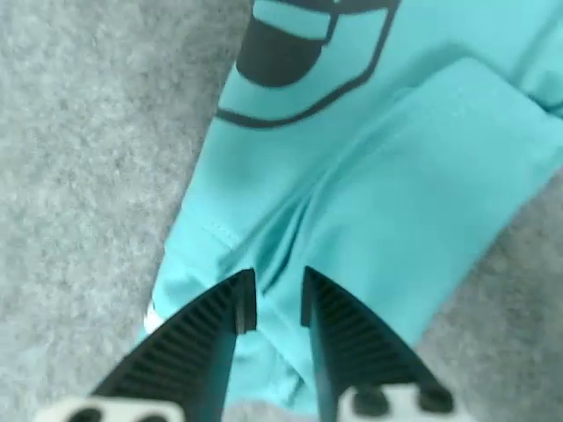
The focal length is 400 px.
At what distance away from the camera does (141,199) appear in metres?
0.180

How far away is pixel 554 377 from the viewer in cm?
17.9

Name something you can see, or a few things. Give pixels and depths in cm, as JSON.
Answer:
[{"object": "teal shirt", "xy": [396, 176], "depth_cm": 15.4}]

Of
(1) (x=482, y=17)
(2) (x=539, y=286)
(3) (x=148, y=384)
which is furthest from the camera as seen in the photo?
(2) (x=539, y=286)

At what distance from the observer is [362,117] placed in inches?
6.13

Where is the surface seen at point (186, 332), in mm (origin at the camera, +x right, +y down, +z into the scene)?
(-24, 30, 99)

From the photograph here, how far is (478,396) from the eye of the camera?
186mm

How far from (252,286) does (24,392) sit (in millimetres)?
176

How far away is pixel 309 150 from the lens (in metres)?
0.156

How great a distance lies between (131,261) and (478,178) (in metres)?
0.155

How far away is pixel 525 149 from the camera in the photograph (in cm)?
15.1

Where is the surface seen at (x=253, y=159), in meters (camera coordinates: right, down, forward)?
(-0.011, -0.021, 0.155)

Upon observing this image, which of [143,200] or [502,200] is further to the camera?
[143,200]

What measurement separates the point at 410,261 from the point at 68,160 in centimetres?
15.4

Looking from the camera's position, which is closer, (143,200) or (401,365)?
(401,365)

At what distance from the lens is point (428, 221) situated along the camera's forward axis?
156 millimetres

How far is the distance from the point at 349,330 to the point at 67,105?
152 mm

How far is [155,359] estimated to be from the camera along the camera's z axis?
0.090 m
